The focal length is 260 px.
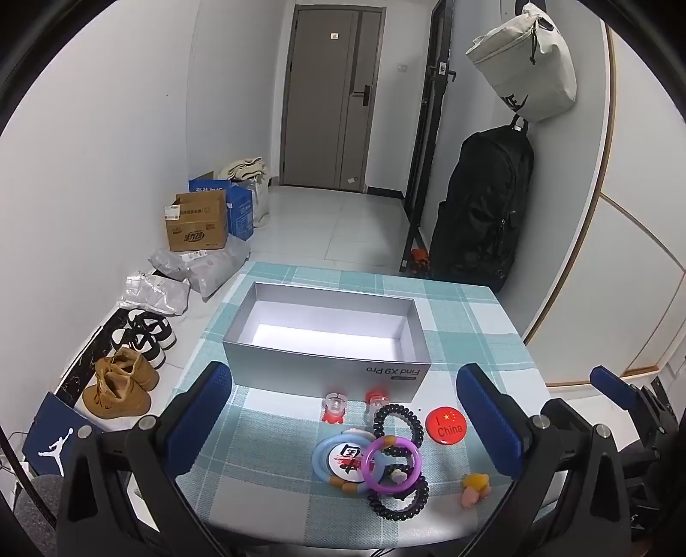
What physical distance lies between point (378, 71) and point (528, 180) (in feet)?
7.13

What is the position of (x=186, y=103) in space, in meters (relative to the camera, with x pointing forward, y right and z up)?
(0.849, -0.745, 0.903)

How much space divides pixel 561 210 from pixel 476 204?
195 mm

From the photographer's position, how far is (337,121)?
81.77 inches

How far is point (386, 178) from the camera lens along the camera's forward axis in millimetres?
2365

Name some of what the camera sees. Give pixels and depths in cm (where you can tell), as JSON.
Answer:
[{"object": "blue ring", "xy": [343, 461]}, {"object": "open box", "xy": [326, 339], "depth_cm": 30.9}]

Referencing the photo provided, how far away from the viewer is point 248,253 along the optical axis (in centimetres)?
121.9

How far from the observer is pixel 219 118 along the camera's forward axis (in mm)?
1202

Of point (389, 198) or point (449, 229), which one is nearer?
point (449, 229)

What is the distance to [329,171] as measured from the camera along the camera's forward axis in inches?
93.46

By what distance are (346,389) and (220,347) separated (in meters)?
0.15

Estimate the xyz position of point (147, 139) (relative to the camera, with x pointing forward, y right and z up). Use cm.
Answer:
(70.4, -78.1, 61.2)

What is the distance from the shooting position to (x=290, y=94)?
1933 millimetres

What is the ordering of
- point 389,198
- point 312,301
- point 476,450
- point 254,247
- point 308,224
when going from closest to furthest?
point 476,450 < point 312,301 < point 254,247 < point 308,224 < point 389,198

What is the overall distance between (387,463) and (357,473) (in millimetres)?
32

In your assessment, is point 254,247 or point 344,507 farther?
point 254,247

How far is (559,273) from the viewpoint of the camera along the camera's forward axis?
391mm

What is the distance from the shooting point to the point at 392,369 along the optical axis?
215 mm
